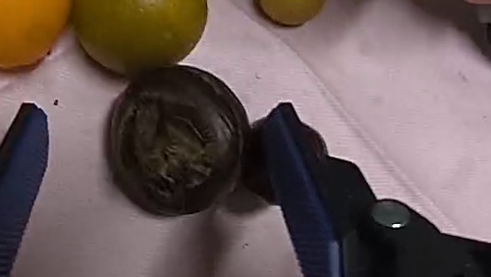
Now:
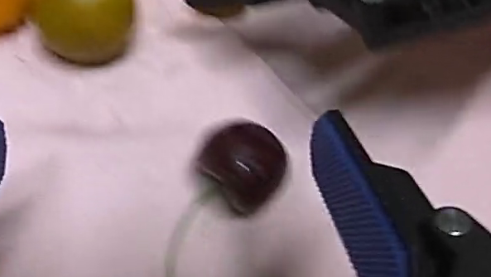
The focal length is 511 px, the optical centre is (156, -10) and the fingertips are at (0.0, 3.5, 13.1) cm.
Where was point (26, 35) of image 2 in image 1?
[60, 62]
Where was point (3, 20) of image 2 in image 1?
[31, 56]
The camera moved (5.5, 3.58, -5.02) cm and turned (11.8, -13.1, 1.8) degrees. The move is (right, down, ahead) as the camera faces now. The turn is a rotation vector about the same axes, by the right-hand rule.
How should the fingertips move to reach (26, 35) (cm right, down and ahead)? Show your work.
In image 1: (60, 62)
Lens distortion: small
Corrected for the turn = (60, 62) rotated by (-11.8, 13.1, -1.8) degrees = (181, 174)
Disparity in x = 181 − 26 = 155 px
Pixels from centre = 181 − 156 = 25 px
Depth = (focal length × move right − pixels from centre × move ahead) ÷ disparity = (511 × 5.5 − 25 × (-5.02)) ÷ 155 = (2810.5 − (-125.5)) ÷ 155 = 2936 ÷ 155 = 18.9 cm
Right of the camera = (x − centre x) × depth ÷ focal length = (26 − 156) × 18.9 ÷ 511 = -4.8 cm
Down from the camera = (y − centre y) × depth ÷ focal length = (35 − (-10)) × 18.9 ÷ 511 = 1.7 cm
Offset = (right, down, depth) − fingertips = (-4.8, 1.7, 18.9) − (0.0, 3.5, 13.1) = (-4.8, -1.8, 5.8) cm
Would the fingertips close on that exact spot? no
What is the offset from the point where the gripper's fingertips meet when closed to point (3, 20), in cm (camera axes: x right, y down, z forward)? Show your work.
In image 1: (31, 56)
Lens distortion: small
Corrected for the turn = (31, 56) rotated by (-11.8, 13.1, -1.8) degrees = (151, 167)
Disparity in x = 151 − 3 = 148 px
Pixels from centre = 151 − 156 = -5 px
Depth = (focal length × move right − pixels from centre × move ahead) ÷ disparity = (511 × 5.5 − (-5) × (-5.02)) ÷ 148 = (2810.5 − 25.1) ÷ 148 = 2785.4 ÷ 148 = 18.8 cm
Right of the camera ≈ -5.8 cm
Down from the camera ≈ 1.1 cm
Offset = (right, down, depth) − fingertips = (-5.8, 1.1, 18.8) − (0.0, 3.5, 13.1) = (-5.8, -2.4, 5.7) cm
Would the fingertips close on that exact spot? no
